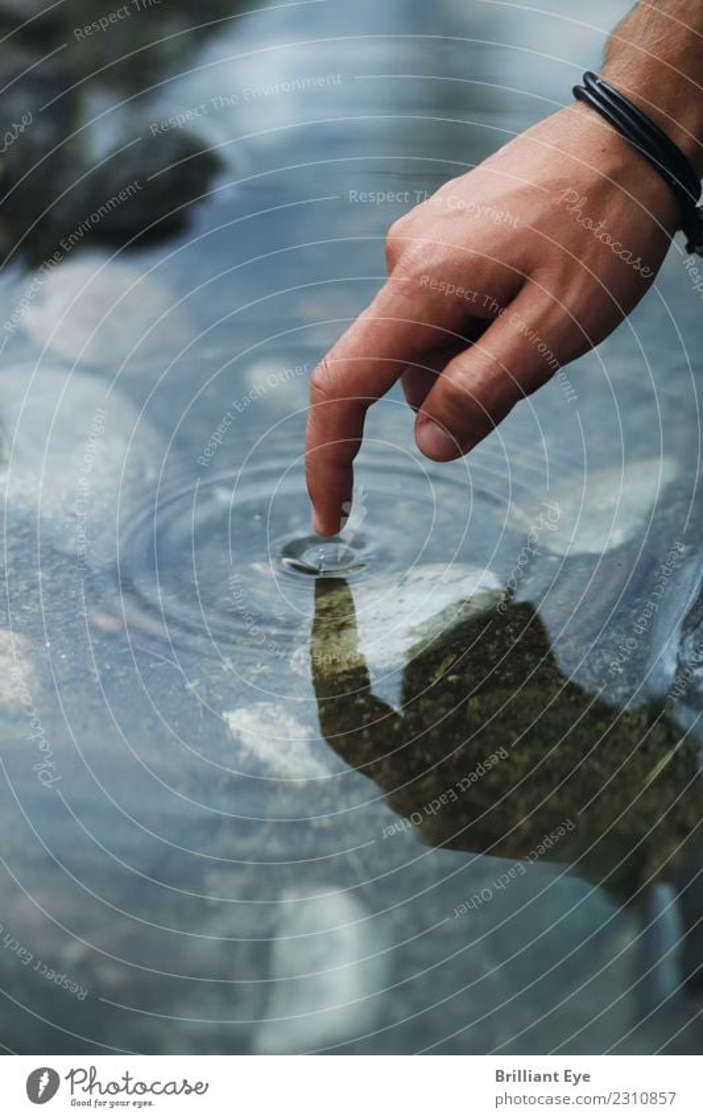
### the depth at the submerged rock at (405, 614)?
Around 68 cm.

### Find the depth of the spot at pixel (8, 835).
Around 61 cm.

### Camera distance of the spot at pixel (323, 557)?
Around 71 cm.

